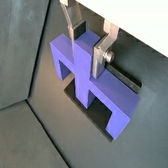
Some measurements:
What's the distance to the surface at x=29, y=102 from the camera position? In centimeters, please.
about 35.6 centimeters
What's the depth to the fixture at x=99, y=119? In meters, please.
about 0.189 meters
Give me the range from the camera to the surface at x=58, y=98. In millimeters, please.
about 281 millimeters
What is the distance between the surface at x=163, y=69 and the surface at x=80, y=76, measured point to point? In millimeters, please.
about 130 millimeters
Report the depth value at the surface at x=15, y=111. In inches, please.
about 13.6 inches
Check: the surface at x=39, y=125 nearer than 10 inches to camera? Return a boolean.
false
